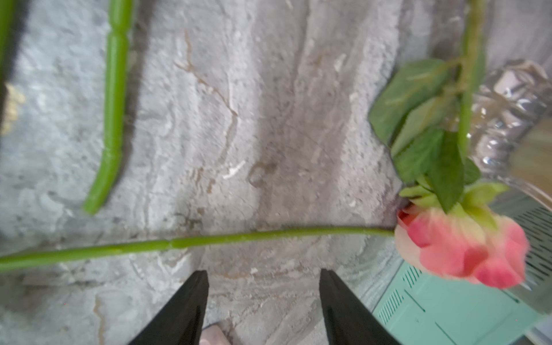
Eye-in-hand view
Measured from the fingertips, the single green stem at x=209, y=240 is 0.038 meters away.
